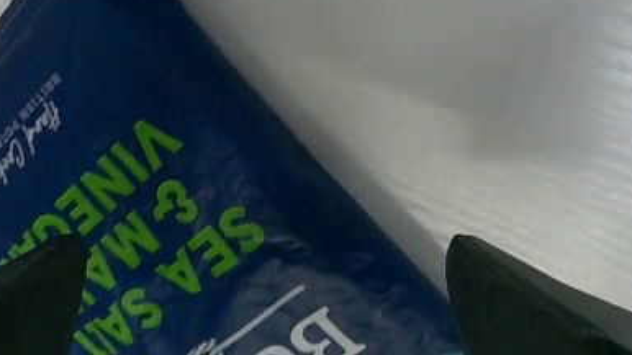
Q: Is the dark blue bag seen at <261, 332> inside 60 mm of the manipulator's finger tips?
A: Yes.
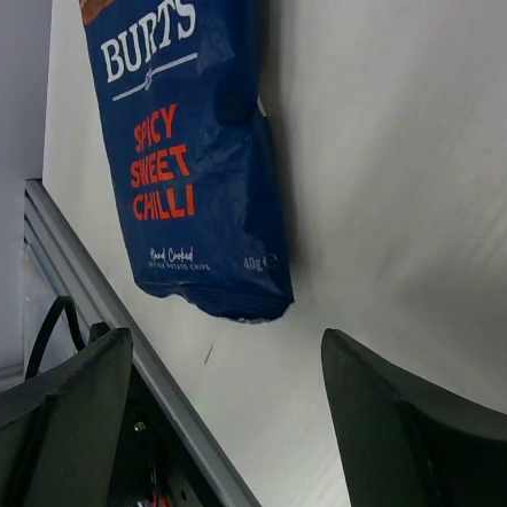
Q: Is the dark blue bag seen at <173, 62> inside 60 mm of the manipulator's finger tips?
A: No.
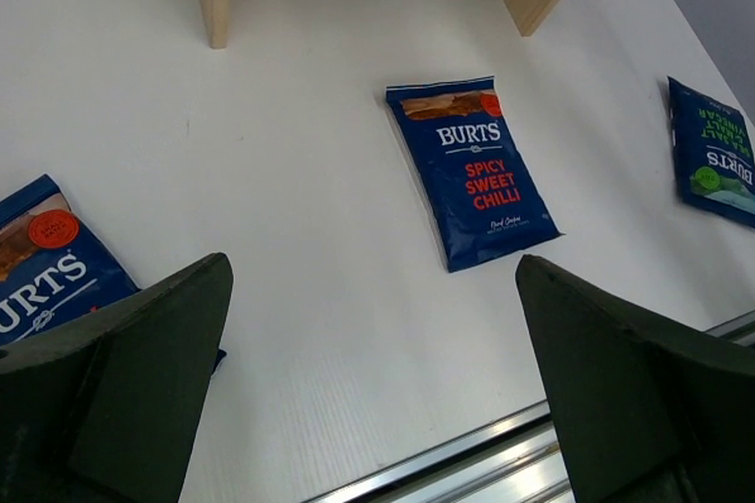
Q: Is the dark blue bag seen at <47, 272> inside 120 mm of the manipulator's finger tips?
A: No.
